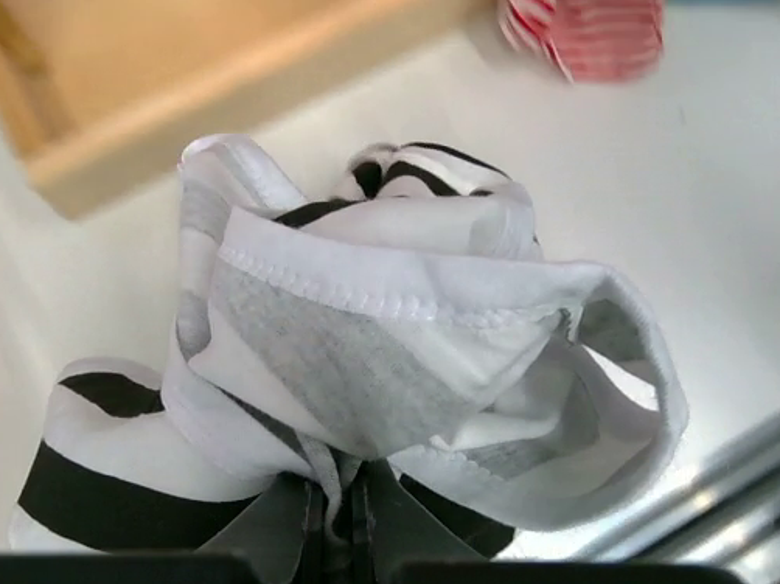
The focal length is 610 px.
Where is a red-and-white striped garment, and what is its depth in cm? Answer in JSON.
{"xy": [602, 39], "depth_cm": 35.7}
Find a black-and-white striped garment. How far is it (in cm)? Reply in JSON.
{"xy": [390, 319], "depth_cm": 9.3}
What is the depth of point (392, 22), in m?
0.35
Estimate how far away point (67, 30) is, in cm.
38.5
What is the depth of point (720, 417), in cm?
36.0
